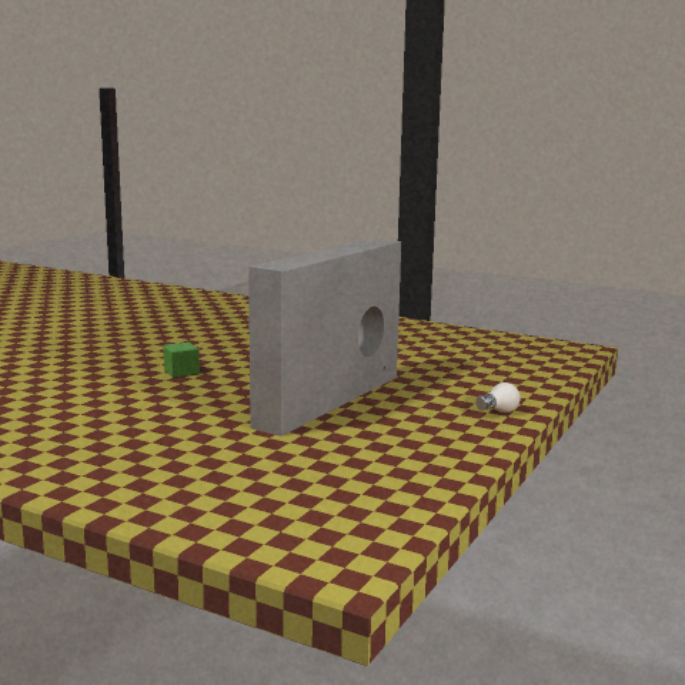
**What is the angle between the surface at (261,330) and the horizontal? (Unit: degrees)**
90 degrees

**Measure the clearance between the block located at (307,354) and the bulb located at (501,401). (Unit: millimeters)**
99 mm

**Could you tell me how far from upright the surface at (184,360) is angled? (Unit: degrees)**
0 degrees

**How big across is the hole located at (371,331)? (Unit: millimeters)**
43 mm

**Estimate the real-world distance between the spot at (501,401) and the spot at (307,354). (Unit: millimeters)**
160 mm

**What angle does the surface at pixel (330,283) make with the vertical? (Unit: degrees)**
0 degrees

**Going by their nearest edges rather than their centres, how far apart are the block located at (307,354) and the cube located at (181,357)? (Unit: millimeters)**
120 mm

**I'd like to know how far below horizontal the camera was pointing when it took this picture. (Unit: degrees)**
15 degrees

